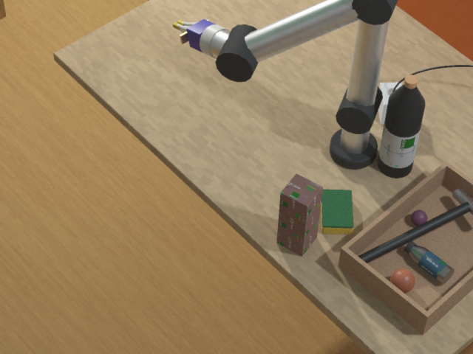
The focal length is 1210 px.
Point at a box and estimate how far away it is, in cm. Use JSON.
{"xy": [298, 214], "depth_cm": 275.8}
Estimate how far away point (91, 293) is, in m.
3.91
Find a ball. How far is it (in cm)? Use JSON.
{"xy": [403, 279], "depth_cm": 276.4}
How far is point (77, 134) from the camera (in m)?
4.34
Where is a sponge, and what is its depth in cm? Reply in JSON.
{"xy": [337, 212], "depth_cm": 291.3}
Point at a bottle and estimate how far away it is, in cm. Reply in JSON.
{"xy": [429, 262], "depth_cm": 281.0}
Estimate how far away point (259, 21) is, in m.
3.37
